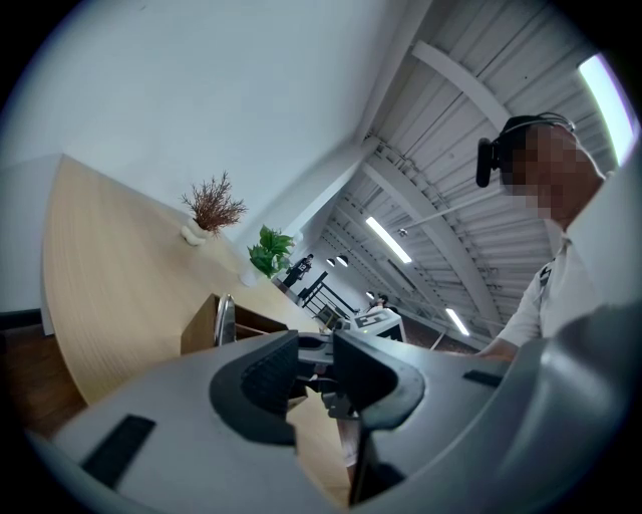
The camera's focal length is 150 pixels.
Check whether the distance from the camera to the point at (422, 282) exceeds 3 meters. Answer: Yep
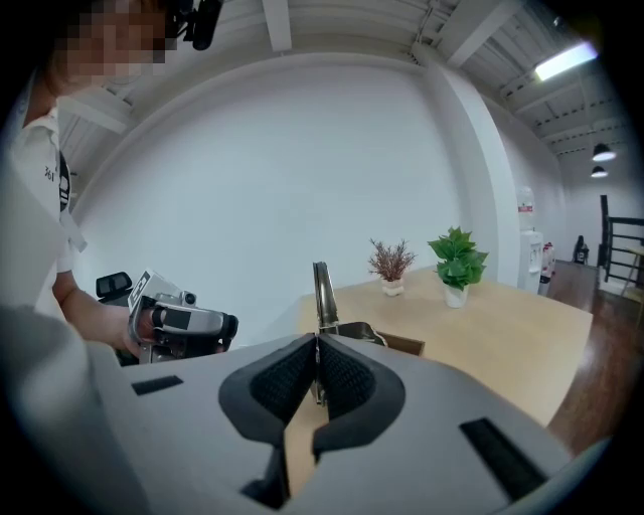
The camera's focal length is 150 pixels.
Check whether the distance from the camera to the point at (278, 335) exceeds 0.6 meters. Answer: Yep
